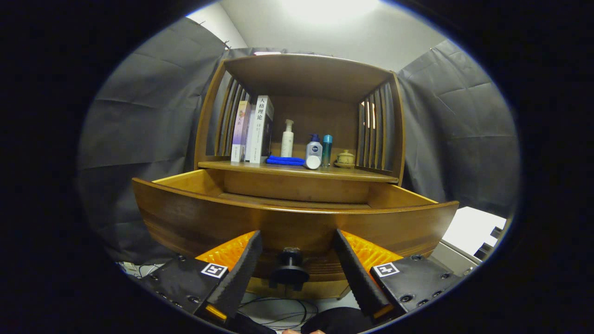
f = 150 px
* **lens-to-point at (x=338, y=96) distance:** 597 millimeters
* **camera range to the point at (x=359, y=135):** 647 millimeters
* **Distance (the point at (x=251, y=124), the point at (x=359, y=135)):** 469 millimeters
